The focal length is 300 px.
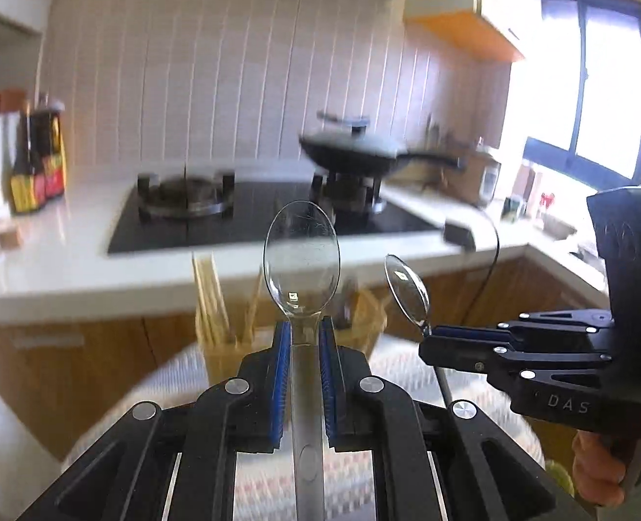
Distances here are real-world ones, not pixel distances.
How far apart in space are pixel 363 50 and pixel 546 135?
1047 mm

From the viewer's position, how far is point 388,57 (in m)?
0.925

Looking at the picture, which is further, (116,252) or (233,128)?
(233,128)

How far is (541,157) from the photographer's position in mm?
1155

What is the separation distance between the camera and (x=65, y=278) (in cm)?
30.4

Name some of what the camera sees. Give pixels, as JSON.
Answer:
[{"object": "clear plastic spoon", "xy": [301, 249]}]

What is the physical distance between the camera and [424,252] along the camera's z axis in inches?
22.26

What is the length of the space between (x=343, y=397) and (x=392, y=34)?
1232 millimetres

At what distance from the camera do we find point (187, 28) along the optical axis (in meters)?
0.612

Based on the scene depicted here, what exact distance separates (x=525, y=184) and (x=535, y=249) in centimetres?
48.2

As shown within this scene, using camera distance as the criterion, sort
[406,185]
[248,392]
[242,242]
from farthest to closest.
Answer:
[406,185] > [242,242] > [248,392]

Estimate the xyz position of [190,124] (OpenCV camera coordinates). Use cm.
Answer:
(-38.6, -40.7, 77.0)

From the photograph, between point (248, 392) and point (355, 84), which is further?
point (355, 84)

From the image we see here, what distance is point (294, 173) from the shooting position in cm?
97.5

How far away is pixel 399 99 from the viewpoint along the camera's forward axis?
1.035 metres

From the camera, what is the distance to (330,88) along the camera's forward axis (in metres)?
0.904

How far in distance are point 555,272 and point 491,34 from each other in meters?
0.863

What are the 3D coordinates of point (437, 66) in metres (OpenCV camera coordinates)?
(0.517, -0.829, 1.024)
